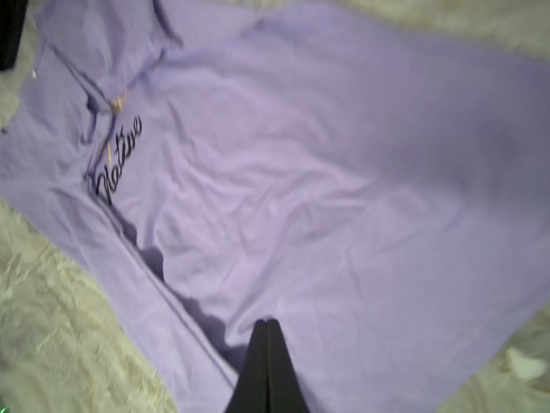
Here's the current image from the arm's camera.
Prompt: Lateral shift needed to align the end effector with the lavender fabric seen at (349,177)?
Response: For the fingers to line up with the lavender fabric, the hand should shift 0.068 meters right.

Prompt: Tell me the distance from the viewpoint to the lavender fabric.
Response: The lavender fabric is at a depth of 0.201 meters.

